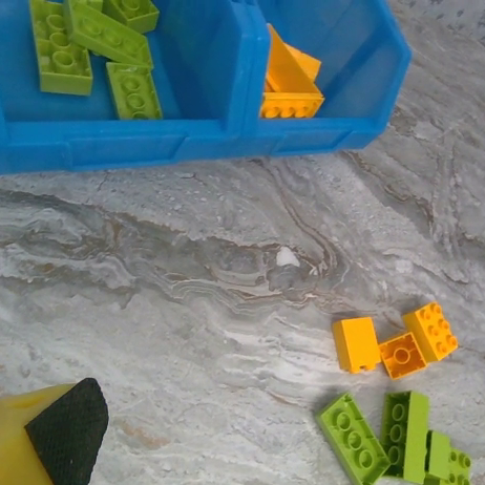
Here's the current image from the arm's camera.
> For a person standing where the camera is and facing the same way, which hand, left or right, is nearer to the long green brick at (97, 32)?
Left
> A hand reaching in from which edge of the photo is more likely to knock the long green brick at (97, 32), left or right?
Left
